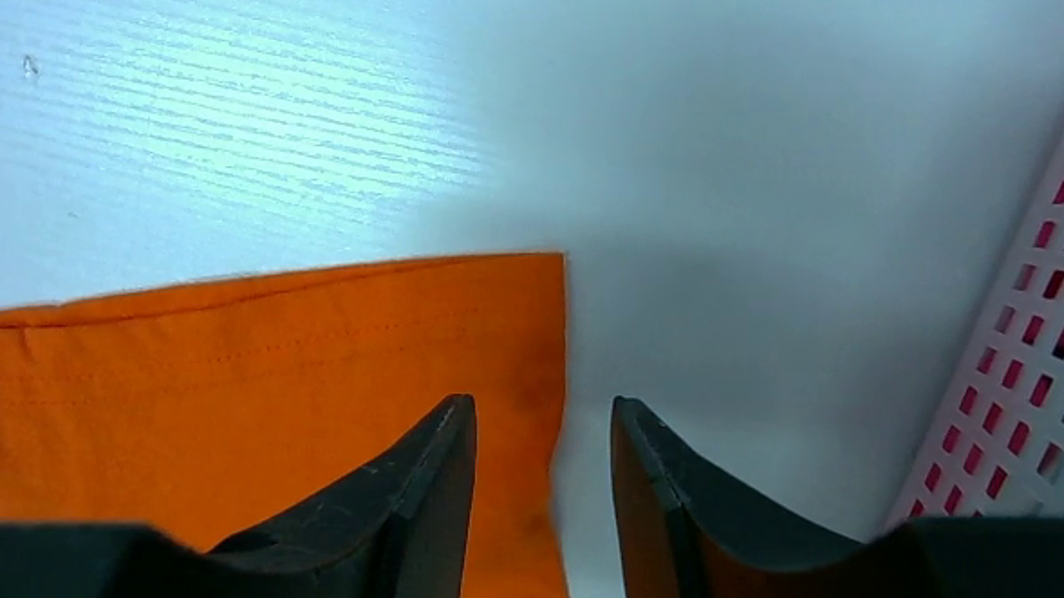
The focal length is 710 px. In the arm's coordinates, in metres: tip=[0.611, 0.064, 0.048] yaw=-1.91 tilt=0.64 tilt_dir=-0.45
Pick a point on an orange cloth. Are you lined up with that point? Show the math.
Orange cloth: at (192, 409)
Where the gripper would land if lowered straight down: (532, 362)
Error right in the image ≈ -0.086 m
Error up in the image ≈ -0.009 m
Image right, in the arm's axes = (cos(yaw), sin(yaw)) = (cos(-1.91), sin(-1.91)) = (-0.333, -0.943)
Image up, in the arm's axes = (-sin(yaw), cos(yaw)) = (0.943, -0.333)
Move = error right * image right + error up * image up = -0.086 * (-0.333, -0.943) + (-0.009) * (0.943, -0.333) = (0.020, 0.084) m
Goal = tip + move = (0.611, 0.064) + (0.020, 0.084) = (0.631, 0.148) m
Distance to move = sqrt(0.020^2 + 0.084^2) = 0.086 m
Lined up (within 0.02 m)? 0.086 >= 0.02, so no
